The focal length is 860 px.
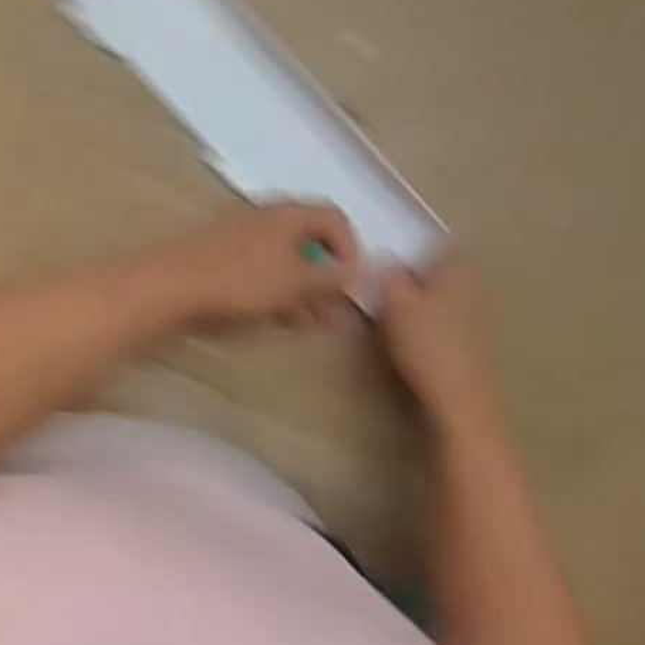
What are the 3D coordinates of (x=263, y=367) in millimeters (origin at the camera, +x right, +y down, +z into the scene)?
(-40, 30, 572)

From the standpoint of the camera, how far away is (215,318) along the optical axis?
48.1 cm

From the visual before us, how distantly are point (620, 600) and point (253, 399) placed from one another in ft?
0.880

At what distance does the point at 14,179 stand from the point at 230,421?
223mm

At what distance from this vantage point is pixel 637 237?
573 millimetres

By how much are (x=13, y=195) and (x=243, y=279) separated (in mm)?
213

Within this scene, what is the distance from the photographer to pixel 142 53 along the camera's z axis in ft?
1.683

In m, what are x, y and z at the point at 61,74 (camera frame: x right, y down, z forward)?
(-0.177, -0.168, 0.569)

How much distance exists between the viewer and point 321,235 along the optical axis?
508mm

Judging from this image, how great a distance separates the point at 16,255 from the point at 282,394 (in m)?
0.210

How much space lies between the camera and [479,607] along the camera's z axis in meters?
0.412

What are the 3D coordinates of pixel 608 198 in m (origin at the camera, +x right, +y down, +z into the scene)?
(0.189, -0.082, 0.567)

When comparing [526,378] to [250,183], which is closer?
[250,183]

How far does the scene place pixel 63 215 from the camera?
59.3 cm

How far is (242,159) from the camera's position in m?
0.524

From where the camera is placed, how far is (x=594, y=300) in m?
0.581

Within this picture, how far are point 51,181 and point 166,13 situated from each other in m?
0.152

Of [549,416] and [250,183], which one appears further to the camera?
[549,416]

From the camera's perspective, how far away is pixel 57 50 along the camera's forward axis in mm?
564

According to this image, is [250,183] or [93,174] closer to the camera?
[250,183]

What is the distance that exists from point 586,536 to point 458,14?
0.353 metres
